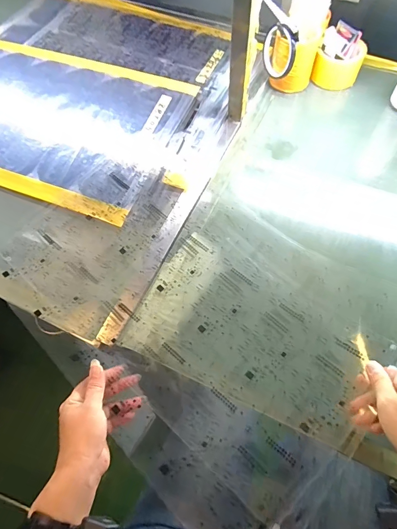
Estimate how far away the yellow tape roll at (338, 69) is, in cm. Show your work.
Edge pixels: (313, 65), (362, 65)
Physical size ≈ 10.1 cm
Size in pixels = 362 - 313 = 49 px
Focal length ≈ 340 px
Depth = focal length · physical size / size in pixels = 340 · 10.1 / 49 = 70.1 cm
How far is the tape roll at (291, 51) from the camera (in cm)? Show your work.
Edge pixels: (283, 23), (276, 79)
Physical size ≈ 10.9 cm
Size in pixels = √((283 - 276)² + (79 - 23)²) = 56 px
Depth = focal length · physical size / size in pixels = 340 · 10.9 / 56 = 66.2 cm
